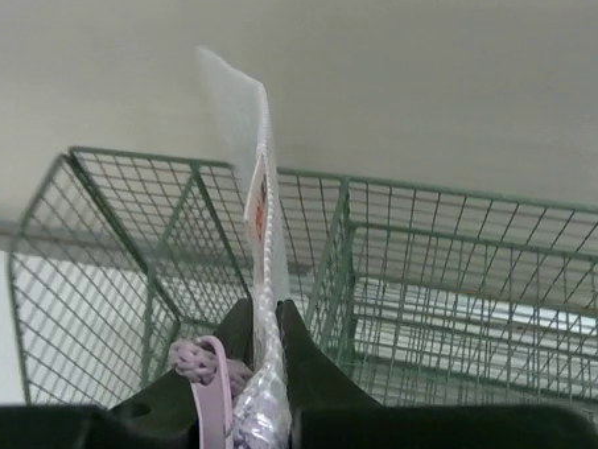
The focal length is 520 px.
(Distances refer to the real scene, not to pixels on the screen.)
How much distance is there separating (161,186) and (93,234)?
0.151 meters

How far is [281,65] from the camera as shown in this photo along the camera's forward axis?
0.353 metres

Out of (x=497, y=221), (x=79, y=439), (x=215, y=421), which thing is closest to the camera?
(x=79, y=439)

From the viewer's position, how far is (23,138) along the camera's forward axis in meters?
0.475

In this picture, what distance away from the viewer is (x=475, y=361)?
1.511 ft

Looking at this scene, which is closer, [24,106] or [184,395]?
[184,395]

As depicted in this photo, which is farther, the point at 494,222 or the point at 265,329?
the point at 494,222

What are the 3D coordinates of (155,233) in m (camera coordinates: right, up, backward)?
(-0.155, -0.010, -0.560)

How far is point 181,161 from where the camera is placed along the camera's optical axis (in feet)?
0.982

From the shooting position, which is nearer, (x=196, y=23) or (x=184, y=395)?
(x=184, y=395)

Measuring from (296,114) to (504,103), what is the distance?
0.142 m

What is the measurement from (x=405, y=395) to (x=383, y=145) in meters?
0.219

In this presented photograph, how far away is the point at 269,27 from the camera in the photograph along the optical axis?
331 mm

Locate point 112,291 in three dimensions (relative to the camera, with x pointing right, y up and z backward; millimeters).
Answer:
(-199, -71, -549)

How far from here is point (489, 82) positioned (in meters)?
0.332

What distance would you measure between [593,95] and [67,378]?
0.495 metres

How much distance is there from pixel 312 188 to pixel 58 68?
21.5 cm

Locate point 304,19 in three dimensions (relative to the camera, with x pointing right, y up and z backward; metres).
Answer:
(0.003, 0.125, -0.322)

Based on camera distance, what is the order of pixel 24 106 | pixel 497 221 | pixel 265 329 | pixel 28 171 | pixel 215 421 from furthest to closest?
pixel 28 171
pixel 24 106
pixel 497 221
pixel 265 329
pixel 215 421

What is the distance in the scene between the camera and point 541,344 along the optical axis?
0.464m

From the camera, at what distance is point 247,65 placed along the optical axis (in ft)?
1.178

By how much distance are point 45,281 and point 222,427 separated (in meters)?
0.569

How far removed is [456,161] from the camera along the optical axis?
1.282ft
